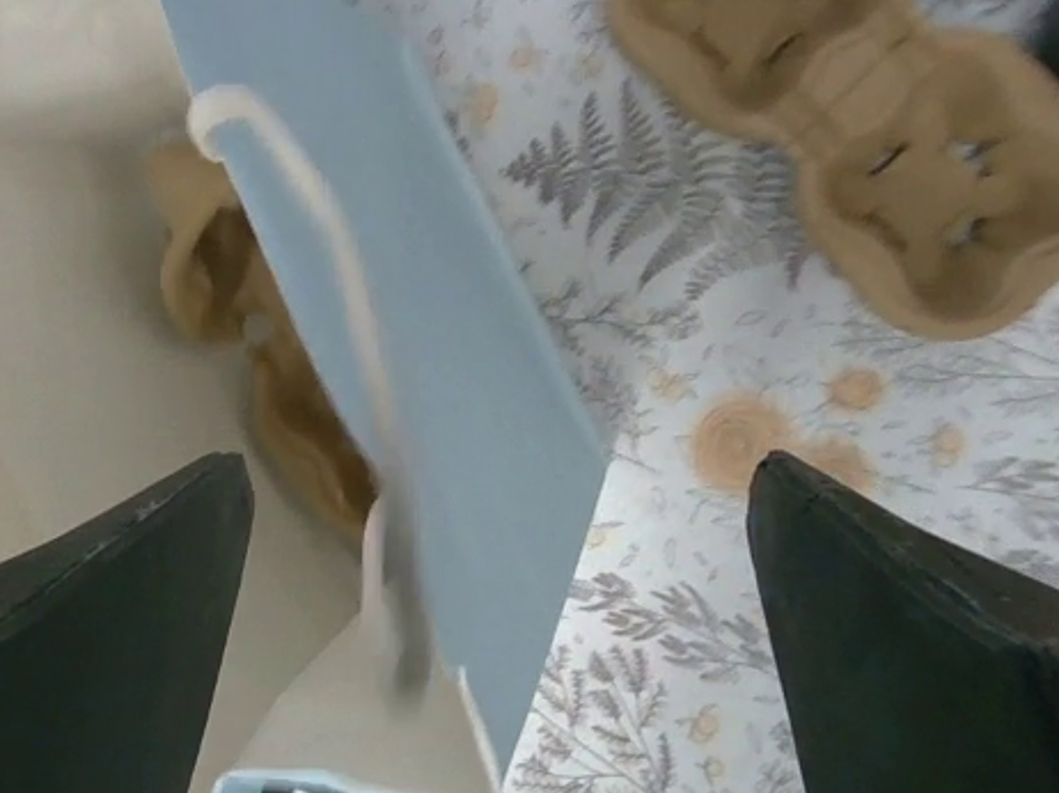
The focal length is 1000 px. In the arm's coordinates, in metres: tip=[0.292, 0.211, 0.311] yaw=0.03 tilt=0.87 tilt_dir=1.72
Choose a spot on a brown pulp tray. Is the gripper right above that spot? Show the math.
Brown pulp tray: pixel (959, 175)
Where the gripper would land: (602, 368)
Offset right in the image ≈ 0.152 m
Offset up in the image ≈ 0.081 m
Image right, in the arm's axes = (cos(yaw), sin(yaw)) = (cos(0.03), sin(0.03)) = (1.000, 0.030)
Image up, in the arm's axes = (-sin(yaw), cos(yaw)) = (-0.030, 1.000)
Move = offset right · image right + offset up · image up = 0.152 · (1.000, 0.030) + 0.081 · (-0.030, 1.000) = (0.150, 0.086) m
Target = tip + move = (0.292, 0.211) + (0.150, 0.086) = (0.442, 0.297) m
Distance to move = √(0.150² + 0.086²) = 0.173 m
Lined up (within 0.02 m)? 0.173 ≥ 0.02, so no
